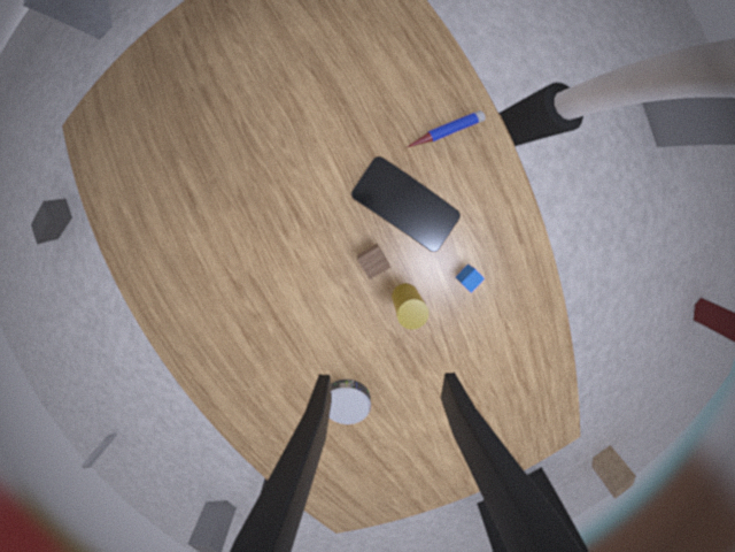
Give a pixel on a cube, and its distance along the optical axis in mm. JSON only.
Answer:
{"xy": [373, 261], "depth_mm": 408}

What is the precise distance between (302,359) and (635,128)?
7.518 feet

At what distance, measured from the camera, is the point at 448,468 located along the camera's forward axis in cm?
56.9

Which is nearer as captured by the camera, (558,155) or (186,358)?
(186,358)

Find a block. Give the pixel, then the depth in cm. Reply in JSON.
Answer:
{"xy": [470, 277], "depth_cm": 41.6}

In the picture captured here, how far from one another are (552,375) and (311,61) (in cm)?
73.0

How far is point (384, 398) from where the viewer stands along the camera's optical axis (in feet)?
1.67

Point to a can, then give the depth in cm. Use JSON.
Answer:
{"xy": [349, 401], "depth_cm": 46.8}

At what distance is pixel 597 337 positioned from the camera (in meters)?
1.55

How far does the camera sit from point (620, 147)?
1.23 meters

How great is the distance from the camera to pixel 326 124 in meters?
0.39

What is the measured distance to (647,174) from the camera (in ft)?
4.14

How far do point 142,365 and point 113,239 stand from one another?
1.68 m

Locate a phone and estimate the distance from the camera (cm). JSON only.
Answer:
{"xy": [405, 204], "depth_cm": 41.4}

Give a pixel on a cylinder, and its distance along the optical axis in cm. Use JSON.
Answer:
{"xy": [409, 306], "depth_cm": 38.0}

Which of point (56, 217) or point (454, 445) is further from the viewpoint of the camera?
point (56, 217)

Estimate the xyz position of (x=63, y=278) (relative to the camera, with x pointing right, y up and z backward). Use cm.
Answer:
(-230.8, -2.2, -138.2)

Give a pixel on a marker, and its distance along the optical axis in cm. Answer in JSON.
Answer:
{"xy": [450, 128], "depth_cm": 37.6}

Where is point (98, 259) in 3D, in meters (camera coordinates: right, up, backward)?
(-1.763, 0.109, -1.356)

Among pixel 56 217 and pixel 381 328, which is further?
pixel 56 217

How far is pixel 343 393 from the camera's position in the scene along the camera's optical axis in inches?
18.23

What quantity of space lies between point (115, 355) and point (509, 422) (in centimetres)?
238.2

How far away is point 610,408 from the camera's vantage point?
68.69 inches
